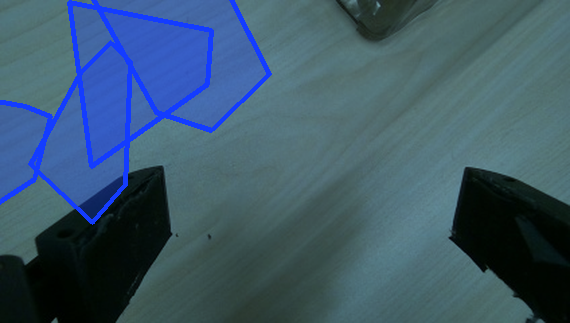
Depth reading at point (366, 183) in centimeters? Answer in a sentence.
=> In this image, the depth of point (366, 183) is roughly 13.4 cm.
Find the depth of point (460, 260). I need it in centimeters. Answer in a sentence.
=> As far as I can tell, point (460, 260) is 13.1 cm from the camera.
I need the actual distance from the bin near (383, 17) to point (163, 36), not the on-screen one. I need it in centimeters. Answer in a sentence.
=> Between the bin near (383, 17) and point (163, 36), the distance is 10.6 cm.
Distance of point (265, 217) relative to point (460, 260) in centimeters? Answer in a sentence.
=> The actual distance between point (460, 260) and point (265, 217) is close to 9.0 cm.
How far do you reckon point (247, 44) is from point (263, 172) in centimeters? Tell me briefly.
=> The 3D distance between point (247, 44) and point (263, 172) comes to 6.3 cm.
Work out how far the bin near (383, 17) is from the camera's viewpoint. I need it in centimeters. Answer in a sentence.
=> The camera sees the bin near (383, 17) at a depth of 14.0 cm.
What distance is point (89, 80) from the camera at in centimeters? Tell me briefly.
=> Point (89, 80) has a depth from the camera of 13.2 cm.
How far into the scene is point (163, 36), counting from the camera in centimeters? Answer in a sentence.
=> The distance from the camera to point (163, 36) comes out to 13.8 cm.
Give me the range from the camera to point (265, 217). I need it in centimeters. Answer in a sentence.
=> Seen from the camera, point (265, 217) lies at a depth of 12.8 cm.
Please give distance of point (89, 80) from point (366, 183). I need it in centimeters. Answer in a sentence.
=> The actual distance between point (89, 80) and point (366, 183) is close to 13.5 cm.
